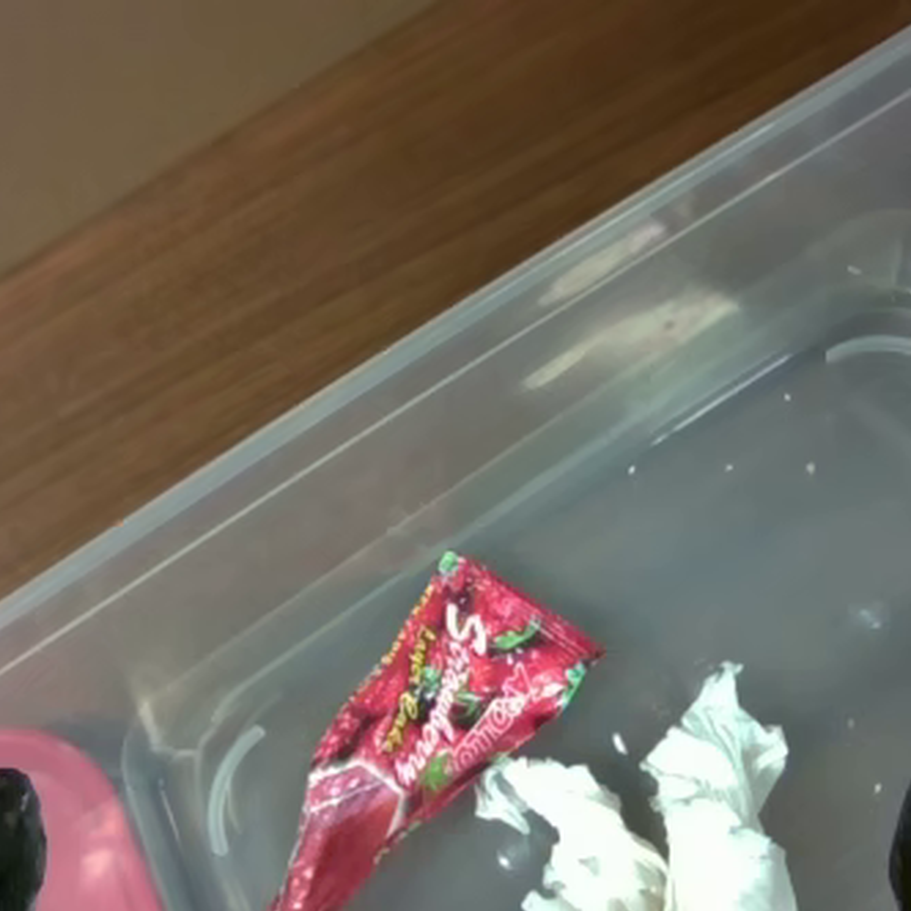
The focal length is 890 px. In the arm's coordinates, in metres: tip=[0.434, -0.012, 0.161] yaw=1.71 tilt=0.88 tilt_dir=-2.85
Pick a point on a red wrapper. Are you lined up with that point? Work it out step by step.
Red wrapper: pixel (478, 673)
Spot straight below the gripper: (574, 871)
Gap right in the image ≈ -0.025 m
Gap up in the image ≈ 0.053 m
Image right, in the arm's axes = (cos(yaw), sin(yaw)) = (cos(1.71), sin(1.71)) = (-0.139, 0.990)
Image up, in the arm's axes = (-sin(yaw), cos(yaw)) = (-0.990, -0.139)
Move = gap right × image right + gap up × image up = -0.025 × (-0.139, 0.990) + 0.053 × (-0.990, -0.139) = (-0.049, -0.032) m
Target = tip + move = (0.434, -0.012) + (-0.049, -0.032) = (0.385, -0.044) m
Distance to move = √((-0.049)² + (-0.032)²) = 0.059 m
Lined up (within 0.02 m)? 0.059 ≥ 0.02, so no
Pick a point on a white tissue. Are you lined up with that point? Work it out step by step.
White tissue: pixel (599, 909)
Spot straight below the gripper: (574, 871)
Gap right in the image ≈ 0.006 m
Gap up in the image ≈ -0.008 m
Image right, in the arm's axes = (cos(yaw), sin(yaw)) = (cos(1.71), sin(1.71)) = (-0.139, 0.990)
Image up, in the arm's axes = (-sin(yaw), cos(yaw)) = (-0.990, -0.139)
Move = gap right × image right + gap up × image up = 0.006 × (-0.139, 0.990) + (-0.008) × (-0.990, -0.139) = (0.007, 0.007) m
Target = tip + move = (0.434, -0.012) + (0.007, 0.007) = (0.441, -0.005) m
Distance to move = √(0.007² + 0.007²) = 0.010 m
Lined up (within 0.02 m)? 0.010 < 0.02, so yes
